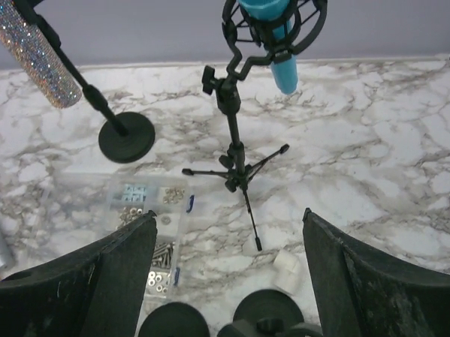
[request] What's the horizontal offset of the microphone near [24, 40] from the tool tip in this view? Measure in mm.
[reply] 215 millimetres left.
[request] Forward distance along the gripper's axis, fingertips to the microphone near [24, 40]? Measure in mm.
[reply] 225 millimetres.
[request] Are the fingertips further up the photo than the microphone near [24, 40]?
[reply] No.
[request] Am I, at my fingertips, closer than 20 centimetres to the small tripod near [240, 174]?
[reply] No.
